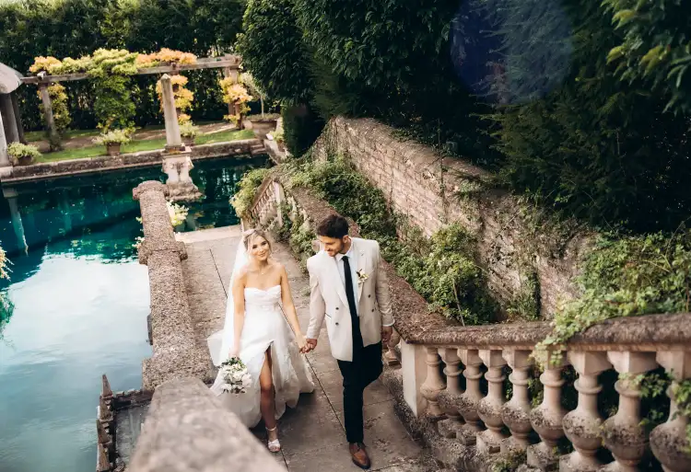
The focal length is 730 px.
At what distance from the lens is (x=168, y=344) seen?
5590mm

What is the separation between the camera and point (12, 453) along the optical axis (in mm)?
8625

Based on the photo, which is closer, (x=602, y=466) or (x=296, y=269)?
(x=602, y=466)

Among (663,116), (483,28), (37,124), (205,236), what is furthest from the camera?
(37,124)

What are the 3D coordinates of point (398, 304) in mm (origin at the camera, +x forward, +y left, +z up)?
(5102, -370, -477)

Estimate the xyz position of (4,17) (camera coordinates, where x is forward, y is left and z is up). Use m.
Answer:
(27.22, 12.73, 8.15)

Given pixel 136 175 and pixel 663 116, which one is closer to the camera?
pixel 663 116

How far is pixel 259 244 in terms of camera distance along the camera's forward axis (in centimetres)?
521

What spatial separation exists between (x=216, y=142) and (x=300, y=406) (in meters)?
20.6

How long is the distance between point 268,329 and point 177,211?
34.3 feet

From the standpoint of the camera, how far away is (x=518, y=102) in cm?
555

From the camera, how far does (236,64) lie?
26.4 meters

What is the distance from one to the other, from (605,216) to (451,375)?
4.83 feet

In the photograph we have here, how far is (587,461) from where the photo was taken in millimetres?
3305

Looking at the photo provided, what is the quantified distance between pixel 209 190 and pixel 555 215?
56.3 ft

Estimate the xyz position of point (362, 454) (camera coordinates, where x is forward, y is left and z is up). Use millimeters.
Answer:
(4773, -112, -1429)

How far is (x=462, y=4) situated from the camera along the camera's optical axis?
7.18 m

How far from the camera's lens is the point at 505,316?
607cm

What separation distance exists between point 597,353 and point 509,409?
2.78ft

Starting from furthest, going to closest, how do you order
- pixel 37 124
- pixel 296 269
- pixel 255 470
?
pixel 37 124
pixel 296 269
pixel 255 470

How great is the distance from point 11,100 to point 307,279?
1967 cm

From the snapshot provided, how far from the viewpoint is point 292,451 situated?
5.02 m
